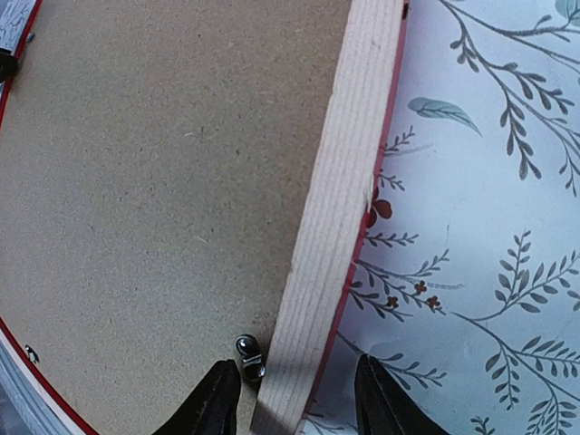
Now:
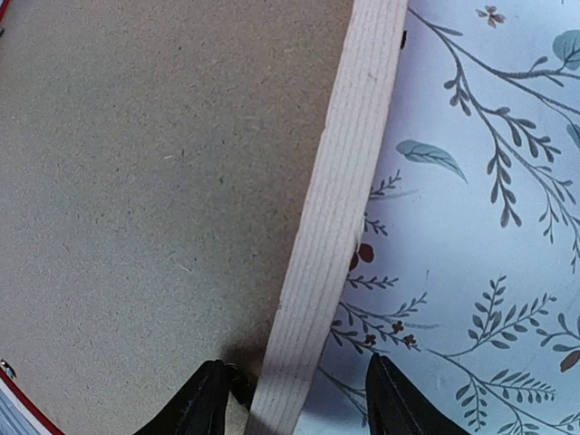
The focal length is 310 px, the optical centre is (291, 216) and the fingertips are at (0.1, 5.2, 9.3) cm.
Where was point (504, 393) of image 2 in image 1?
[537, 365]
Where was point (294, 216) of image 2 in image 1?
[308, 180]
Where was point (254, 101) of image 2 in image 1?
[268, 77]
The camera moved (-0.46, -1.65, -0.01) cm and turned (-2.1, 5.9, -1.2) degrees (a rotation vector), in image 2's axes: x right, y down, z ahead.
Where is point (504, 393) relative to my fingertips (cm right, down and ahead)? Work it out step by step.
Same point in image 1: (537, 365)
Lens distortion: too large to triangulate
Depth by eye ≈ 8.3 cm
Right of the camera ≈ 7.9 cm
Down from the camera ≈ 6.6 cm
Offset = (right, down, depth) − fingertips = (7.9, 6.6, 8.3) − (0.1, 5.2, 9.3) = (7.8, 1.4, -1.0) cm
Between the fingers? no
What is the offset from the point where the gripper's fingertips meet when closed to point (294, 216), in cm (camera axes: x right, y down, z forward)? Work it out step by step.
Same point in image 1: (308, 180)
Lens distortion: small
Without the rotation = (308, 180) rotated by (2.1, -5.9, 1.2) degrees = (277, 168)
Parallax in y = 168 − 216 = -48 px
Pixels from centre = 168 − 216 = -48 px
Depth = (focal length × move down − pixels from centre × move ahead) ÷ parallax = (310 × (-1.65) − (-48) × (-0.01)) ÷ (-48) = (-511.5 − 0.48) ÷ (-48) = -511.98 ÷ (-48) = 10.7 cm
Right of the camera = (x − centre x) × depth ÷ focal length = (294 − 291) × 10.7 ÷ 310 = 0.1 cm
Down from the camera = (y − centre y) × depth ÷ focal length = (216 − 216) × 10.7 ÷ 310 = 0.0 cm
Offset = (right, down, depth) − fingertips = (0.1, 0.0, 10.7) − (0.1, 5.2, 9.3) = (0.0, -5.2, 1.4) cm
Between the fingers? no
